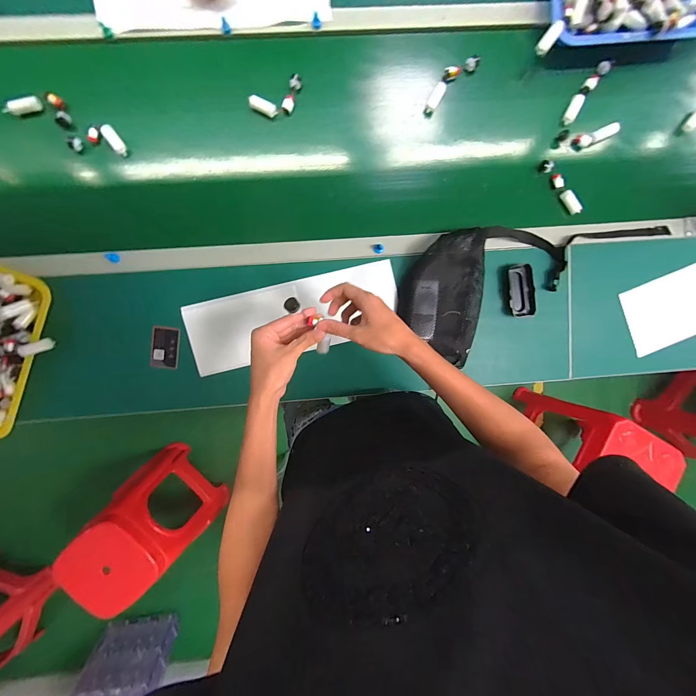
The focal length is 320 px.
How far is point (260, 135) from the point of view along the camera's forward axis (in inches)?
25.97

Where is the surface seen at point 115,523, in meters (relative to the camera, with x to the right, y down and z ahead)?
(-0.788, 0.592, 1.068)

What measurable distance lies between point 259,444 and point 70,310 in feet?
1.952

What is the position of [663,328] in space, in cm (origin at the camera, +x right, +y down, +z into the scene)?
(125.7, -7.6, 125.8)

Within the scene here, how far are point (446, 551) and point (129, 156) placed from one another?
841 millimetres

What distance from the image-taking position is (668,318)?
121.5 centimetres

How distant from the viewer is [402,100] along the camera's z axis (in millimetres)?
647

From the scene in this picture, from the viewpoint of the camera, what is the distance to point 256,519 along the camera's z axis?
0.386 m

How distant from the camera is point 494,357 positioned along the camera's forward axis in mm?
741

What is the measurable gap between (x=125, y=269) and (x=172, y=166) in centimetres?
23.3

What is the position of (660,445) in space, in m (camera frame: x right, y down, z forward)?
(0.973, 0.305, 0.983)

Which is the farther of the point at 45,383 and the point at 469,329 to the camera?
the point at 45,383

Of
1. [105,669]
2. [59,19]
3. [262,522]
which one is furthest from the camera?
[105,669]

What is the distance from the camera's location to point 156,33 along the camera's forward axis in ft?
2.079

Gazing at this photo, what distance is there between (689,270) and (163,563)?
205.8cm

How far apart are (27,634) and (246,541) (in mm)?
2037

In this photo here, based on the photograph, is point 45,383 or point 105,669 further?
point 105,669

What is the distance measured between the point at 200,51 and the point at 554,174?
777 mm

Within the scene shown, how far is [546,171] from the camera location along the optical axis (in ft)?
2.208

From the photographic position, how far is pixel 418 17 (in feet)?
2.115

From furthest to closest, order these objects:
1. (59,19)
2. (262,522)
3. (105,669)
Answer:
(105,669) → (59,19) → (262,522)

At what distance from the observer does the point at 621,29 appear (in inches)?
25.45

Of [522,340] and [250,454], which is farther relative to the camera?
[522,340]
